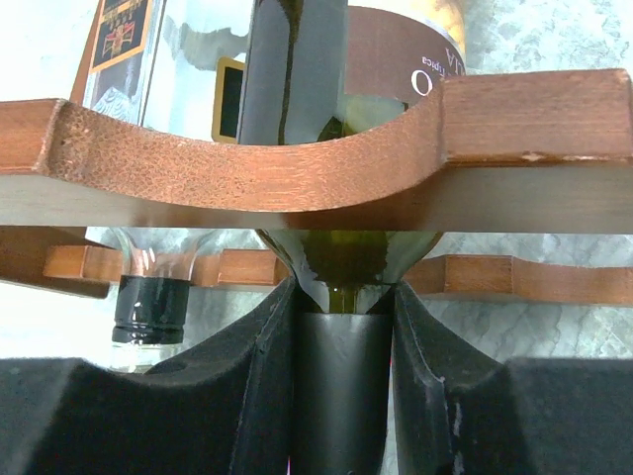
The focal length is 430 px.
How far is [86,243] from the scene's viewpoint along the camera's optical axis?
0.233 m

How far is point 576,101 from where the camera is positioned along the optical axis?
0.059m

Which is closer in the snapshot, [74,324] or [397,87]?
[397,87]

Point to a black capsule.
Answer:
(148, 302)

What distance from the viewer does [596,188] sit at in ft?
0.212

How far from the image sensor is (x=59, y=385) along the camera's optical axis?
0.123 feet

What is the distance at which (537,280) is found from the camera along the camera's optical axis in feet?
0.543

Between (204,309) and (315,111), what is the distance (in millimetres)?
154

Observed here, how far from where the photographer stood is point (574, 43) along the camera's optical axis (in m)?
0.217

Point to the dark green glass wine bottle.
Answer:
(346, 267)

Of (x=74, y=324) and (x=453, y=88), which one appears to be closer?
(x=453, y=88)

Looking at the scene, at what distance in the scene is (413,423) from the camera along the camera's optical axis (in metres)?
0.078

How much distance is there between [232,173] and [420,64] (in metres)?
0.061

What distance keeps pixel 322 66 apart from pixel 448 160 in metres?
0.062

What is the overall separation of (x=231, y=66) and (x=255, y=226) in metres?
0.127

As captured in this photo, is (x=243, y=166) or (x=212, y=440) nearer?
(x=212, y=440)

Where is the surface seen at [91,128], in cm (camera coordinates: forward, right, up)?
(8.8, -4.3, 2.1)

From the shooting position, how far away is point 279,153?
9.4 centimetres

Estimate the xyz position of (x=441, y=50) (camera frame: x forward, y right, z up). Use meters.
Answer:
(0.120, 0.036, 0.054)
